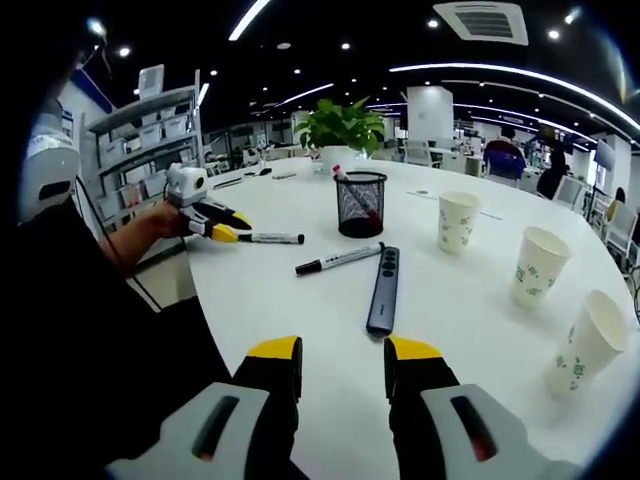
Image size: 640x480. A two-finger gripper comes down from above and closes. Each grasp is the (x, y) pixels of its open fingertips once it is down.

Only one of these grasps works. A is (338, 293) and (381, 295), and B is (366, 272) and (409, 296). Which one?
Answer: B

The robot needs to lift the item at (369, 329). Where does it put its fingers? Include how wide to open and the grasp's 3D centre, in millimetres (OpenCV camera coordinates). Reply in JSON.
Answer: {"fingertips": [[368, 276], [406, 277]], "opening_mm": 48, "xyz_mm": [63, 40, 253]}

